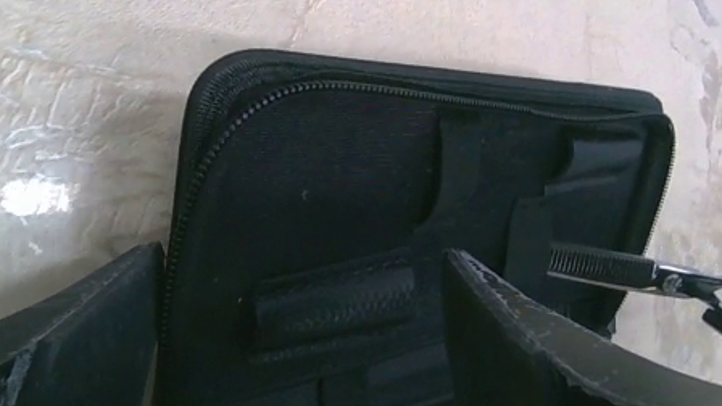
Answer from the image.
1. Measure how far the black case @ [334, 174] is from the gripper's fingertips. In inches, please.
around 1.0 in
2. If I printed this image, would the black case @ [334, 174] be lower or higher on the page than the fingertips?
higher
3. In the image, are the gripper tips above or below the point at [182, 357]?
above
